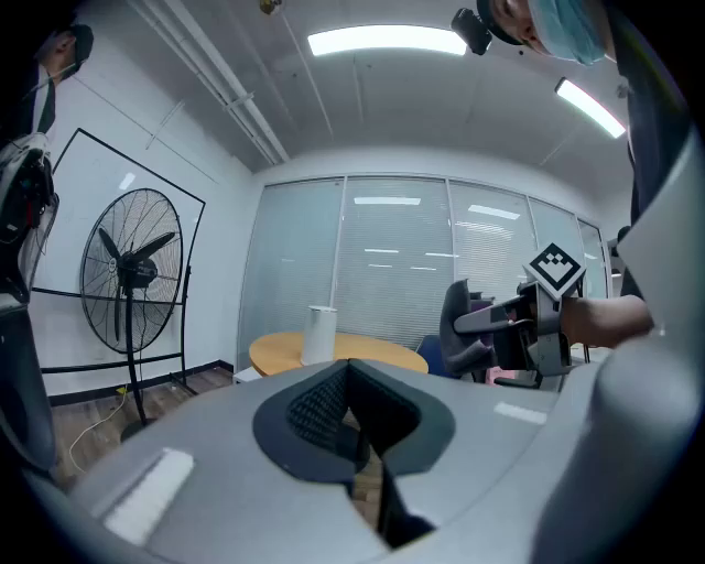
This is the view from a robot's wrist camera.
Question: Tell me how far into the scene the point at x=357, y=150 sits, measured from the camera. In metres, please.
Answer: 1.723 metres

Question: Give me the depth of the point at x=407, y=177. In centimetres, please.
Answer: 158.5 centimetres

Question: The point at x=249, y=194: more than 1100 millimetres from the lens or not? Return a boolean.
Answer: true

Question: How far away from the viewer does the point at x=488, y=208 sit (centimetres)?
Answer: 139.1 centimetres

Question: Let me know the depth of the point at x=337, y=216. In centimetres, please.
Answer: 163.8 centimetres

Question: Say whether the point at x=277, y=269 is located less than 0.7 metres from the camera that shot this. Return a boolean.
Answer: false

